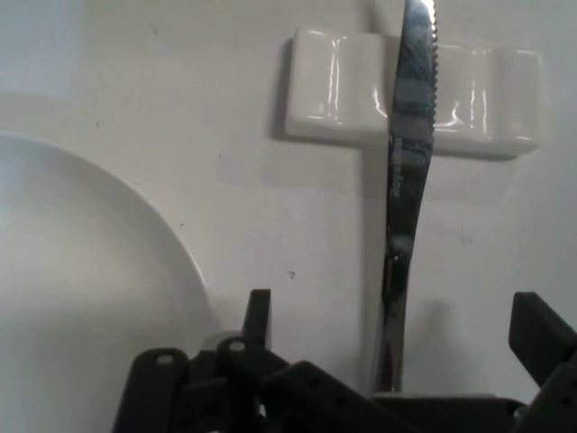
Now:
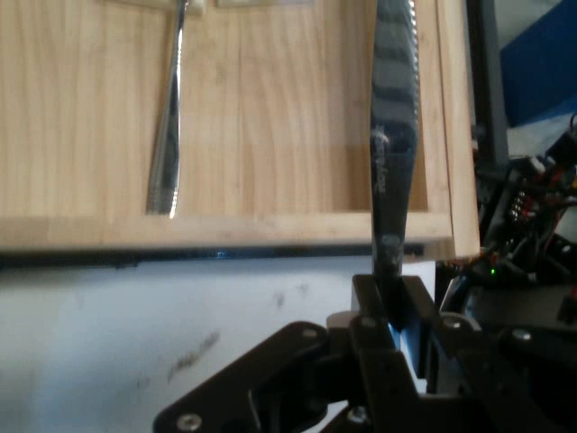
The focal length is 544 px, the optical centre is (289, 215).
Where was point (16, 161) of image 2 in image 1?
out of view
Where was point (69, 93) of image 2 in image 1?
out of view
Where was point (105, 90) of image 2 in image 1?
out of view
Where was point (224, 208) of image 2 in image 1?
out of view
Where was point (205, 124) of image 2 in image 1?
out of view
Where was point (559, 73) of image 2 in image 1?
out of view
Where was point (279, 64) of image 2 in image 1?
out of view
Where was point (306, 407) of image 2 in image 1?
moved
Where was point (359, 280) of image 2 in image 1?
on the gripper
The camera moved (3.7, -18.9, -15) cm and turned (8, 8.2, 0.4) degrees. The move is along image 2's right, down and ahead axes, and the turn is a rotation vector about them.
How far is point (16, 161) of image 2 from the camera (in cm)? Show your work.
Match in image 1: out of view, so can't triangulate
Estimated depth ≈ 37.7 cm
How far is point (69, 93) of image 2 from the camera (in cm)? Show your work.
Match in image 1: out of view, so can't triangulate
Estimated depth ≈ 39.0 cm
